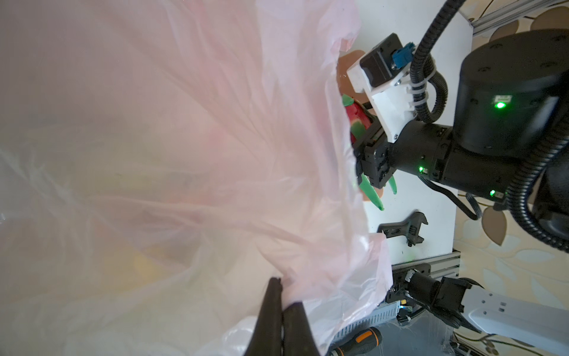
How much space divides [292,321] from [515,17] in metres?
1.037

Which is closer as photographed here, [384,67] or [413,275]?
[384,67]

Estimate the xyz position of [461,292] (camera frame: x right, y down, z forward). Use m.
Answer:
(0.352, 0.213, 0.391)

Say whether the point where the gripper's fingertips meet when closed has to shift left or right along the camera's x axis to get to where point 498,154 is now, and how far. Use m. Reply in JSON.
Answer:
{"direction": "right", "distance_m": 0.168}

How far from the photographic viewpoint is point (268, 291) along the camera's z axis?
0.270 ft

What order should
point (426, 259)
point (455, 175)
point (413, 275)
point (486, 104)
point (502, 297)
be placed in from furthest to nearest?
1. point (426, 259)
2. point (413, 275)
3. point (502, 297)
4. point (455, 175)
5. point (486, 104)

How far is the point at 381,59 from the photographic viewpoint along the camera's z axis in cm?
18.0

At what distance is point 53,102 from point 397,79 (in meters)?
0.352

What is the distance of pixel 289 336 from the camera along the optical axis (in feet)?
0.206

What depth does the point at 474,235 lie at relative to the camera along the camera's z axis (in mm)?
667

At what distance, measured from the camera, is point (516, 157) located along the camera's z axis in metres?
0.152

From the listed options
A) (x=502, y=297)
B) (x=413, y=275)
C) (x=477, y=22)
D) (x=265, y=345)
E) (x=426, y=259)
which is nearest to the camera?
(x=265, y=345)

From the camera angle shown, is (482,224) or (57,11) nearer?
(57,11)

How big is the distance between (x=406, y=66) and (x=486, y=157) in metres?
0.100

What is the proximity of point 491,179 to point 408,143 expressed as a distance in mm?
70

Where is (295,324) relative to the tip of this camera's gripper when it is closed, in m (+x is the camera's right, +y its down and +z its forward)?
(0.005, -0.005, -0.027)

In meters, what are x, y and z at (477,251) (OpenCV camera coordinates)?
(0.645, 0.230, 0.657)

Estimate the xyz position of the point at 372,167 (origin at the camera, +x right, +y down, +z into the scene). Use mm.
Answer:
(104, -11, 231)

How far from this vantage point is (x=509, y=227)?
0.601 meters

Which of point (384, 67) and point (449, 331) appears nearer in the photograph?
point (384, 67)

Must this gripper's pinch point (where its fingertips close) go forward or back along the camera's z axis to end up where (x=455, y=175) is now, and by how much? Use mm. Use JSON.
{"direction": "forward", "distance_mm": 87}

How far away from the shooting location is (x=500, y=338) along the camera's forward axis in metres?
0.590

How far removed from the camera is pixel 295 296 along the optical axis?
8.1 centimetres

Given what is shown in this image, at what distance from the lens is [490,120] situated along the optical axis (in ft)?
0.450

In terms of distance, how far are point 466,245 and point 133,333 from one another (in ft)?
3.040

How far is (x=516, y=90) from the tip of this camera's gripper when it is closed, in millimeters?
173

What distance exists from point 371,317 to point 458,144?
44.0 cm
